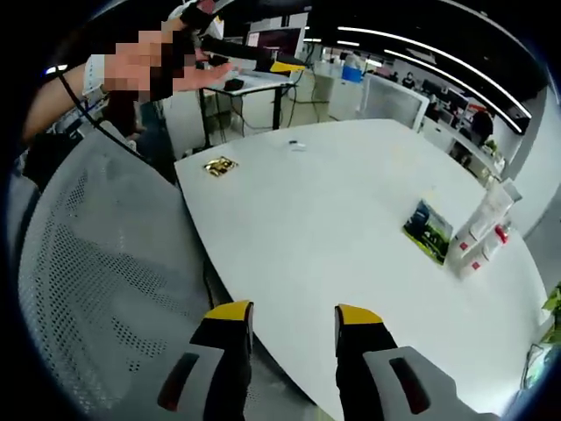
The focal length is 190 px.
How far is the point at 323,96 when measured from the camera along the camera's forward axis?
122.76 inches

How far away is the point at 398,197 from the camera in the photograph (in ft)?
1.224

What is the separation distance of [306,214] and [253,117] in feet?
6.155

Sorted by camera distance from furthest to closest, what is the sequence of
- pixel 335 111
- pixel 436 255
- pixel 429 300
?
pixel 335 111 → pixel 436 255 → pixel 429 300

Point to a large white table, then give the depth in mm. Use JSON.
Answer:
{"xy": [351, 237], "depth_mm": 289}

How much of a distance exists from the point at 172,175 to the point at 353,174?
164.0 centimetres

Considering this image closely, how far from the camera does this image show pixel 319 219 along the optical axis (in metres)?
0.306

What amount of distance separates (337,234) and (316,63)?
3526mm

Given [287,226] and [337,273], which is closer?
[337,273]

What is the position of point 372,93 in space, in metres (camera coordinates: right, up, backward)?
(0.520, 0.815, -0.911)

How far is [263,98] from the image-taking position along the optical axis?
1639mm

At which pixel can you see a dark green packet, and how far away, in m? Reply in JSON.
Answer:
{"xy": [422, 230], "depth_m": 0.308}

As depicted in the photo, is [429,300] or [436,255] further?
[436,255]

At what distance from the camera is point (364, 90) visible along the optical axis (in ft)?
3.081

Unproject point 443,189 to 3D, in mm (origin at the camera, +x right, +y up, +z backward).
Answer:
(492, 100, -448)

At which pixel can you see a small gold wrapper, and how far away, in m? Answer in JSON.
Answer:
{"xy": [219, 165], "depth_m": 0.382}

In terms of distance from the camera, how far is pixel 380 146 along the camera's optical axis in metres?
0.546

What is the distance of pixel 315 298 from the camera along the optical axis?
0.724ft

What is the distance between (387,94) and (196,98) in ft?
4.895

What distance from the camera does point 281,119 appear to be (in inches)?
96.22
